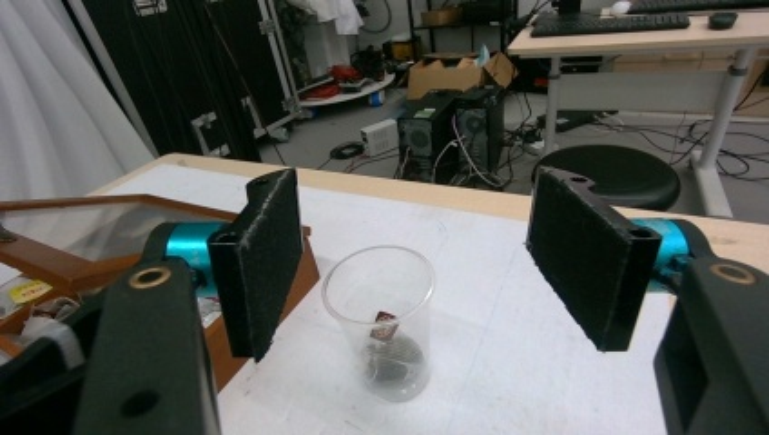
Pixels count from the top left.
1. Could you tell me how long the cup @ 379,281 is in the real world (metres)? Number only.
0.101
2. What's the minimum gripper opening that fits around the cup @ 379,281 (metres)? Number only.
0.054
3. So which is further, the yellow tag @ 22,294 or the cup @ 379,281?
yellow tag
